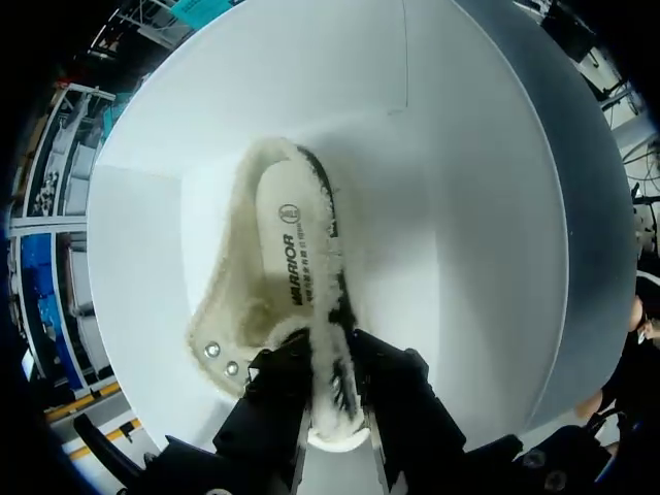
How far away from the viewer does the white box at pixel (464, 205) sit?
A) 0.574 metres B) 0.293 metres C) 0.076 metres D) 0.149 metres
D
Please tell me the depth of the point at (465, 374) as seen from the camera.
A) 0.262 metres B) 0.154 metres
B
the depth at the point at (252, 93)?
A) 0.025 metres B) 0.054 metres C) 0.117 metres
C
Would the point at (498, 195) be farther from the viewpoint than the point at (285, 171)?
A) Yes B) No
A
Checking: how far is the white box at pixel (464, 205) from the point at (465, 374)?
A) 0.102 metres B) 0.069 metres C) 0.152 metres
C
